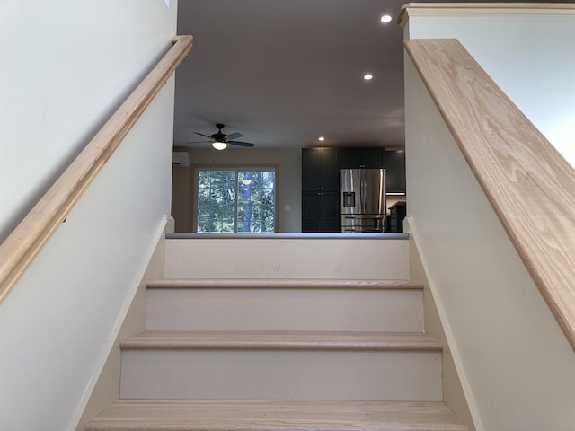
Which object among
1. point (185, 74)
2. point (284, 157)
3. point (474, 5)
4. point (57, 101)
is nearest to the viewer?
point (57, 101)

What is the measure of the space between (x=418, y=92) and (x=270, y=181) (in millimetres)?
6246

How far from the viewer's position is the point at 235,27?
11.8ft

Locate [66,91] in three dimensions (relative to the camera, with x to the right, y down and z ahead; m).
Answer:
(-0.55, -0.31, 1.01)

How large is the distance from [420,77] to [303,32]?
2456 millimetres

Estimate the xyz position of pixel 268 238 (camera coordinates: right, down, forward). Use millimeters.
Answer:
(-84, 99, 1739)

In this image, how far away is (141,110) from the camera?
1269 mm

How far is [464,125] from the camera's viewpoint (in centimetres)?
111

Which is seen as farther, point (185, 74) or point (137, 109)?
point (185, 74)

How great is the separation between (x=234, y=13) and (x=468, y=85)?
2.62 metres

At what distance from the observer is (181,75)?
4602 millimetres

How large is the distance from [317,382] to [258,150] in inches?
270

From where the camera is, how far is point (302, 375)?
50.3 inches

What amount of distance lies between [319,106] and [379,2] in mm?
2423

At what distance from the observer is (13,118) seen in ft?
2.68

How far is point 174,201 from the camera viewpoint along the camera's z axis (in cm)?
786

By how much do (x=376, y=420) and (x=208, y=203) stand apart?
23.2 ft

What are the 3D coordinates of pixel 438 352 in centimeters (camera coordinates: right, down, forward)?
(47, 43, 125)

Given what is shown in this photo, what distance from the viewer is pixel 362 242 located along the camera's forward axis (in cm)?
172

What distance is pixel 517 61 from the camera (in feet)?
6.40

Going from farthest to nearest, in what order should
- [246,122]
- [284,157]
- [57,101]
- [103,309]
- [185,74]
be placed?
[284,157], [246,122], [185,74], [103,309], [57,101]

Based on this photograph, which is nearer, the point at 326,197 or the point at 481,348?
the point at 481,348
